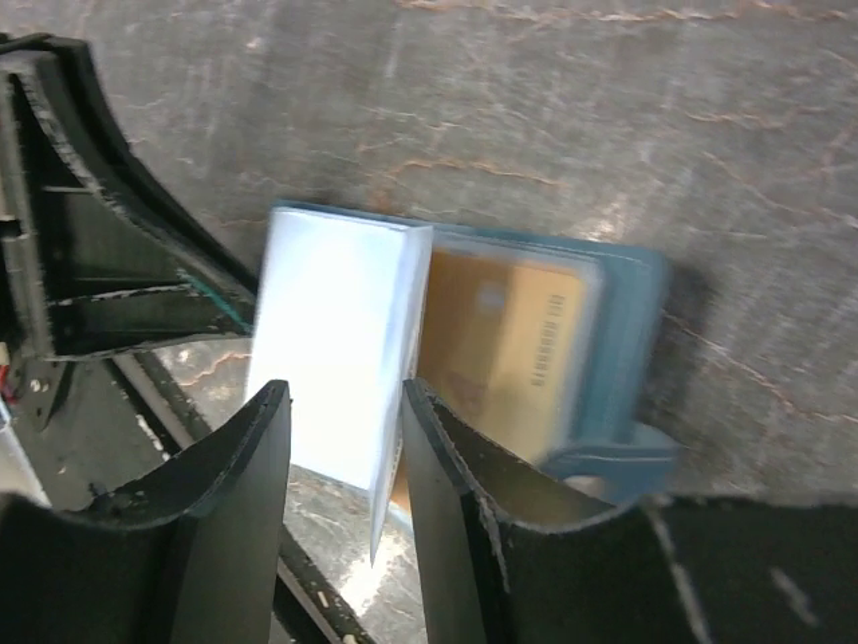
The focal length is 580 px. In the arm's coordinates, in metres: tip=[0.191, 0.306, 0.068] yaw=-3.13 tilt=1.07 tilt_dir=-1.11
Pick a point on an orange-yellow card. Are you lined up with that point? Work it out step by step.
Orange-yellow card: at (502, 342)
Spot straight below the gripper: (455, 378)
Gap right in the picture ≈ 0.022 m
Gap up in the picture ≈ 0.012 m
Picture right, in the arm's axes = (cos(yaw), sin(yaw)) = (cos(-3.13), sin(-3.13)) = (-1.000, -0.012)
Picture up, in the arm's axes = (-sin(yaw), cos(yaw)) = (0.012, -1.000)
Move = gap right × picture right + gap up × picture up = 0.022 × (-1.000, -0.012) + 0.012 × (0.012, -1.000) = (-0.022, -0.012) m
New position = tip + move = (0.191, 0.306) + (-0.022, -0.012) = (0.169, 0.294) m
Length of the move = √((-0.022)² + (-0.012)²) = 0.025 m
Lined up (within 0.02 m)? 0.025 ≥ 0.02, so no
